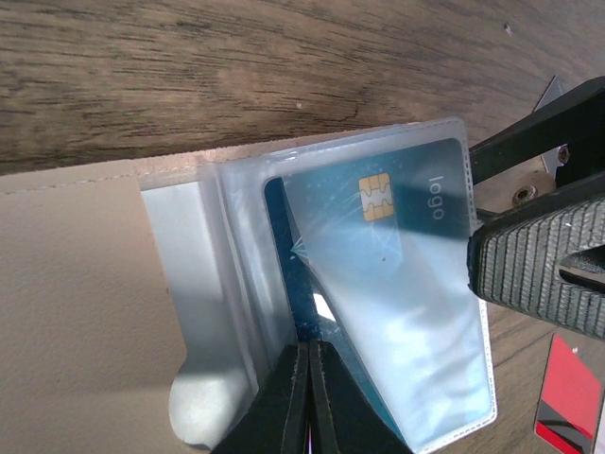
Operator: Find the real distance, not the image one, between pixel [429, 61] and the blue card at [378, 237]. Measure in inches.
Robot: 3.4 inches
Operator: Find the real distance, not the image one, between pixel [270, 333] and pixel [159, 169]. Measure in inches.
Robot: 1.8 inches
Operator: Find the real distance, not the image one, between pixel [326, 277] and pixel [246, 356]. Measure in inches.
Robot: 1.1 inches
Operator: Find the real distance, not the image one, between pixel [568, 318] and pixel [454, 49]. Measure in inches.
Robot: 4.8 inches
